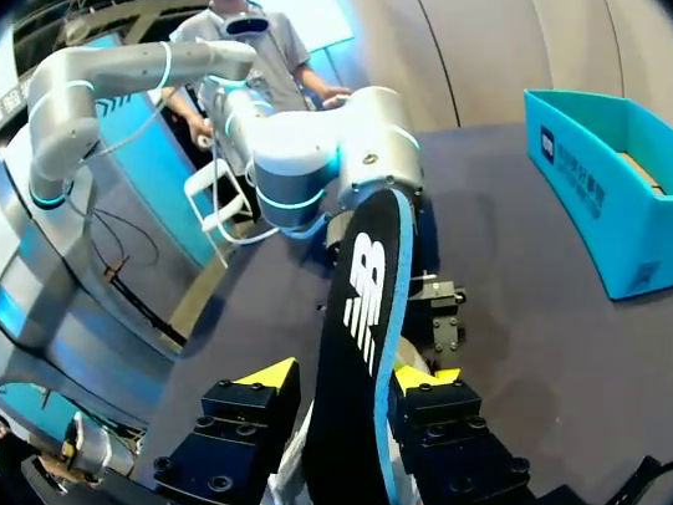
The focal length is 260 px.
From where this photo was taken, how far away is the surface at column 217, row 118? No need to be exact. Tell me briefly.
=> 480 mm or so.
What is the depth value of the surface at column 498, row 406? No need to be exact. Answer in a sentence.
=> It's 170 mm away.
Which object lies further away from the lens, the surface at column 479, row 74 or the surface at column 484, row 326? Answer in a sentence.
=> The surface at column 479, row 74 is more distant.
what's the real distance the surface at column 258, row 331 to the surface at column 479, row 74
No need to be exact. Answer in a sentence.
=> It's about 1705 mm.
